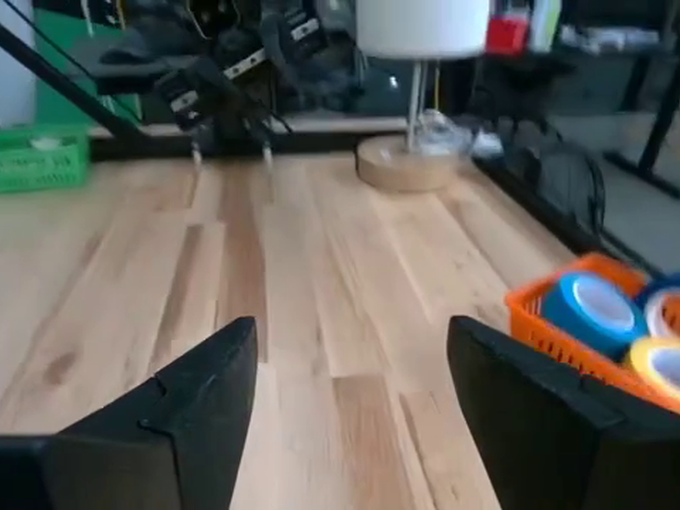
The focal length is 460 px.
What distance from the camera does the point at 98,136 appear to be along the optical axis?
2.270ft

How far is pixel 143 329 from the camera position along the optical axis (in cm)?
36.4

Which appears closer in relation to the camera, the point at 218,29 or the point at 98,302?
the point at 98,302

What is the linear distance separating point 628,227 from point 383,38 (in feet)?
7.808

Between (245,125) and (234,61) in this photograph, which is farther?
(245,125)

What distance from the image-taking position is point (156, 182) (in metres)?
0.625

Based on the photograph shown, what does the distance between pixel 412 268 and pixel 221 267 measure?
0.188 m

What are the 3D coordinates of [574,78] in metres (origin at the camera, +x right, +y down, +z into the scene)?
(1.757, -1.326, 3.521)

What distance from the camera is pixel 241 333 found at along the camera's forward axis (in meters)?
0.094

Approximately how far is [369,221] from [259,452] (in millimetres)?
318

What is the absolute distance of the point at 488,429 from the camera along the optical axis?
88 mm

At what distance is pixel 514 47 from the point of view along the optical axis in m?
2.290

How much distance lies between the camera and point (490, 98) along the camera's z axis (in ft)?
11.152

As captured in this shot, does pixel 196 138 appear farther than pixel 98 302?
Yes

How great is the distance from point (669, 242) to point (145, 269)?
255.8cm

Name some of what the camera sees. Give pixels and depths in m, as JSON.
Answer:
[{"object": "basket", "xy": [550, 329], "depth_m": 0.301}]

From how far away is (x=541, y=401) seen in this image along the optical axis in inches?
2.81

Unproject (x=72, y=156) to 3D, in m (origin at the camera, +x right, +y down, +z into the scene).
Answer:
(-0.348, -0.128, 0.580)
